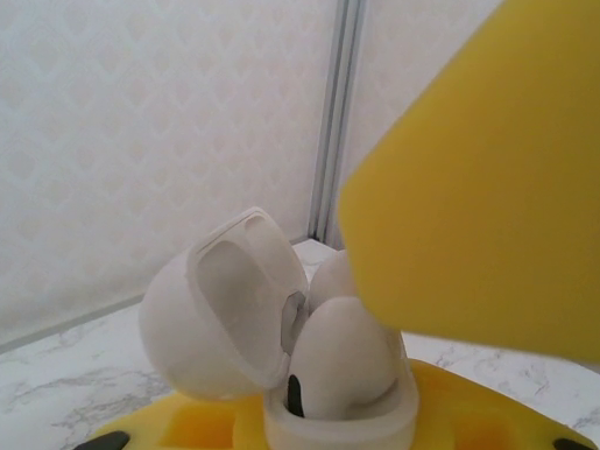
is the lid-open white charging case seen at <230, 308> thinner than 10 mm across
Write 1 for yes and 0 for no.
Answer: 0
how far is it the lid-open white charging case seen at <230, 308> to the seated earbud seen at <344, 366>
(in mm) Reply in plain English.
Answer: The distance of the lid-open white charging case seen at <230, 308> from the seated earbud seen at <344, 366> is about 19 mm.
